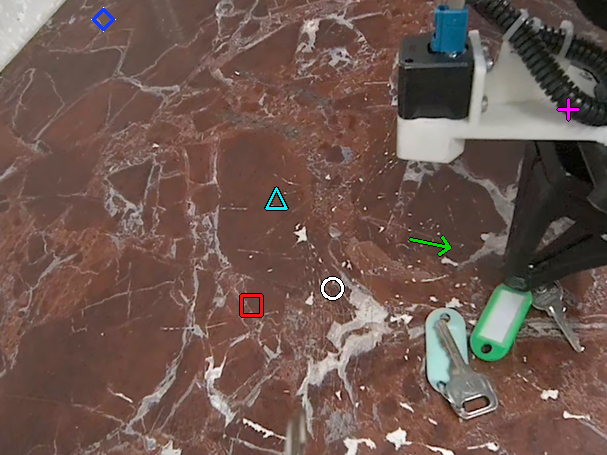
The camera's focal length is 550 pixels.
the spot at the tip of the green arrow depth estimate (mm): 354
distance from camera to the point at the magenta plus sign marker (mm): 217
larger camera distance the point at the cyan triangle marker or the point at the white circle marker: point at the cyan triangle marker
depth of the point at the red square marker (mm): 356
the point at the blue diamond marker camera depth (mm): 614
